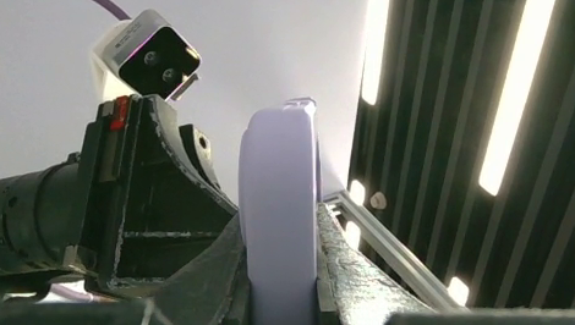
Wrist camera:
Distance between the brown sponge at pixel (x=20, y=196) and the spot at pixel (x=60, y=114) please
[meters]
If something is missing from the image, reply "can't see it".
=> can't see it
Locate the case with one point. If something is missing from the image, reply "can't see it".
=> (x=279, y=240)
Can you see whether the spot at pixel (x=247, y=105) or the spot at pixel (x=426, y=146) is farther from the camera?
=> The spot at pixel (x=426, y=146).
